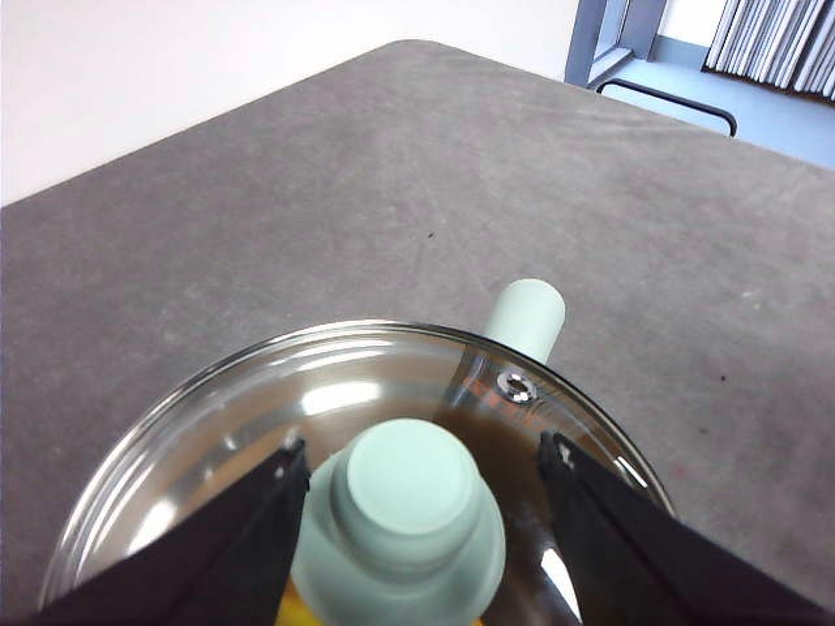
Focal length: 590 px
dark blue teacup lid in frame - no
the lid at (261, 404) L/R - left
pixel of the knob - (405, 515)
